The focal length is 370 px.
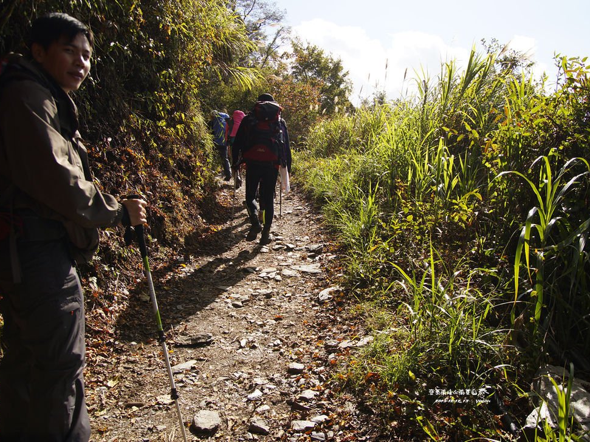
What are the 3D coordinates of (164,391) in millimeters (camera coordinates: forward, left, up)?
(3115, 1084, -1425)

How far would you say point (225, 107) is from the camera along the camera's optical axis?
674 inches

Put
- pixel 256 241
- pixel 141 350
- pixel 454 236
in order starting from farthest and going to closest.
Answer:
pixel 256 241, pixel 454 236, pixel 141 350

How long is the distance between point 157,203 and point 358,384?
383 centimetres

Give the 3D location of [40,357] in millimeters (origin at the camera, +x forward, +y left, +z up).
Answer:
(1789, 1221, -654)

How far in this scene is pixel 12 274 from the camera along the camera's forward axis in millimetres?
1707

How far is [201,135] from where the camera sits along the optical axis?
25.0 ft

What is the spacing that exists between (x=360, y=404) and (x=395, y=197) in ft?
11.3

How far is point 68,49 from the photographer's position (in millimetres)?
1884

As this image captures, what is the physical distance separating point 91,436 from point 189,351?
1156mm

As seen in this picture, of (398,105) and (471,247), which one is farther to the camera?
(398,105)

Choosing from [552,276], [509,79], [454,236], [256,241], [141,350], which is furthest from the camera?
[256,241]

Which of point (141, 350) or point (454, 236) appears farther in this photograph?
point (454, 236)

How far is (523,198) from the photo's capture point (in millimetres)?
3595

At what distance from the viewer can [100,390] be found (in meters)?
3.03

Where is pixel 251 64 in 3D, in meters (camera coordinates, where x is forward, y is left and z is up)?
(13.68, 1.60, 5.74)

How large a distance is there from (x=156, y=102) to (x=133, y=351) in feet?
12.7

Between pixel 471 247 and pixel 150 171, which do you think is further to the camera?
pixel 150 171

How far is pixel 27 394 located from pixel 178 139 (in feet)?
17.5

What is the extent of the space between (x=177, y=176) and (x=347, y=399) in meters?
4.83

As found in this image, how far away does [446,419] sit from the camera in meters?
2.47

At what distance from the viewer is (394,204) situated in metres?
5.55

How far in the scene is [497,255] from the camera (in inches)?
143
